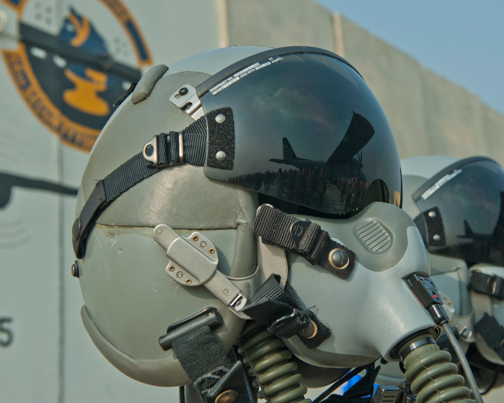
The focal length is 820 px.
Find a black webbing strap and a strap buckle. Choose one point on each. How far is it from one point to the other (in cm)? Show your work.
Black webbing strap: at (136, 176), depth ≈ 74.2 cm
Strap buckle: at (190, 326), depth ≈ 71.9 cm
Offset in the image plane ≈ 14.1 cm
Depth offset = 74.2 − 71.9 = 2.3 cm
Total distance = √(offset in the image plane² + depth offset²) = √(14.1² + 2.3²) = 14.3 cm
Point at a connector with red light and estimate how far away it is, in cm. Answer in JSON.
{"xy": [428, 297], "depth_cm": 71.7}
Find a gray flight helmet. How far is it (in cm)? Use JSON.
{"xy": [227, 225], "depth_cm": 72.9}
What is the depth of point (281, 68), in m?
0.763
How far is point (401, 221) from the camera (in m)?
0.752
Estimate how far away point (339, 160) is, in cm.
74.6
